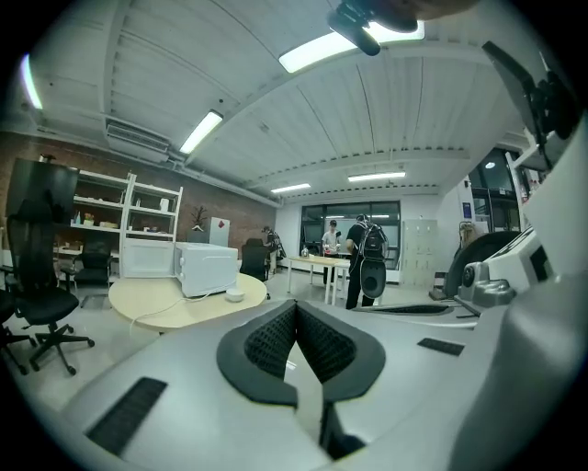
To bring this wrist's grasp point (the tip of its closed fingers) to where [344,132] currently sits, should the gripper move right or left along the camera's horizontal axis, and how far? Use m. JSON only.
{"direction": "right", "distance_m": 0.828}

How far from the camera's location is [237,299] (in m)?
0.645

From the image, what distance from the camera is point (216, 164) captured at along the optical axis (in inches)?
121.28

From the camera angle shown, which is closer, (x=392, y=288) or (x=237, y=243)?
(x=392, y=288)

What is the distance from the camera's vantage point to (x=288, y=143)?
232.8cm

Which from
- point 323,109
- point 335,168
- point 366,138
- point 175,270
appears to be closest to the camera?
point 175,270

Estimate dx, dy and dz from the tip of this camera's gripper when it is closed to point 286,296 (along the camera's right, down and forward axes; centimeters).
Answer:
(-16.6, 122.7, 250.6)

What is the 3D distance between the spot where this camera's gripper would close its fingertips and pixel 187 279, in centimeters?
69.2

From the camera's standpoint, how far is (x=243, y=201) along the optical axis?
4.438m

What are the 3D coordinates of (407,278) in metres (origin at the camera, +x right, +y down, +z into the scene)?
(2.962, 1.201, 2.945)

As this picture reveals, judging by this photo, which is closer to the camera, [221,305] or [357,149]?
[221,305]

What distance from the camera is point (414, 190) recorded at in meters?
3.243

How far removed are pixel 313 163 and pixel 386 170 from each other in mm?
1756

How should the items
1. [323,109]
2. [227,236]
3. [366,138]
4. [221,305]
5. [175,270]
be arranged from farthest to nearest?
[227,236], [366,138], [323,109], [175,270], [221,305]

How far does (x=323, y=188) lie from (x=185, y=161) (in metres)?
3.938

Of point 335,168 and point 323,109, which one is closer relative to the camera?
point 323,109

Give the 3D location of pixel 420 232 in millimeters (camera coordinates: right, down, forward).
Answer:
(3264, -3, 2868)

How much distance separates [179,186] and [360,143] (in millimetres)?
4041

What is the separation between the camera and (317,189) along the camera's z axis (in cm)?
449.9

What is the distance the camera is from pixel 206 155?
2681 mm

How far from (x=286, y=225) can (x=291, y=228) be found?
284mm

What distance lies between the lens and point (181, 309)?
0.456m

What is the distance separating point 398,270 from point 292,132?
14.288 feet

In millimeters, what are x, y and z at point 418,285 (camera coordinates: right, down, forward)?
(3223, 1382, 2758)

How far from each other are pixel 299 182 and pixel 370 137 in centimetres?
247.0

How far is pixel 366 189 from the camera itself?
4043 mm

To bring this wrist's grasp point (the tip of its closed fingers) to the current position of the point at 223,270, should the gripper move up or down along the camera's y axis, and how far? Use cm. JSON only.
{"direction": "down", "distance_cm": 16.0}
